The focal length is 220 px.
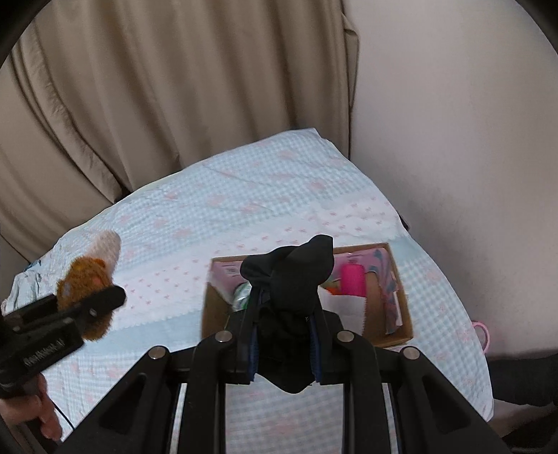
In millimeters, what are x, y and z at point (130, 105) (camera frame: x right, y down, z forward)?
(-514, -427, 541)

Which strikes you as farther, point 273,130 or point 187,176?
point 273,130

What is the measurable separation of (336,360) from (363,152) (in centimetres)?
84.5

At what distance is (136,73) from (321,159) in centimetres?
71.9

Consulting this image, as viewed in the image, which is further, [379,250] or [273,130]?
[273,130]

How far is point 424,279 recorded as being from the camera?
1.236ft

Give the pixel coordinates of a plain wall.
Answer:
[460,138]

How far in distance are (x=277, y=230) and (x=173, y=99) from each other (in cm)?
58.0

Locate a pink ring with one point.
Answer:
(483,332)

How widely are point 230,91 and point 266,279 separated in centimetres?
73.9

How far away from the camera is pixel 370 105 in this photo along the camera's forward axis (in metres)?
0.611

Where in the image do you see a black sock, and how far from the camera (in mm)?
[292,281], 100 mm

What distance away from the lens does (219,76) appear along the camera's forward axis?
582 mm

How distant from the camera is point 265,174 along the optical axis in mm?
638

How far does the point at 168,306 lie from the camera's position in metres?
0.435

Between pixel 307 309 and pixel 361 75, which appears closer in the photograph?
pixel 307 309

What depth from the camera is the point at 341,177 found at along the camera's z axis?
59.7 cm

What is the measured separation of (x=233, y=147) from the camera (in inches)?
32.11

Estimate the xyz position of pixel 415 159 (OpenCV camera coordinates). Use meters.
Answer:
(0.392, -0.197, 0.522)

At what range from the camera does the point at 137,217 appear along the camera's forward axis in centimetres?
61.9

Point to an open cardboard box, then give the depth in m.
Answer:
(403,309), 0.263 m
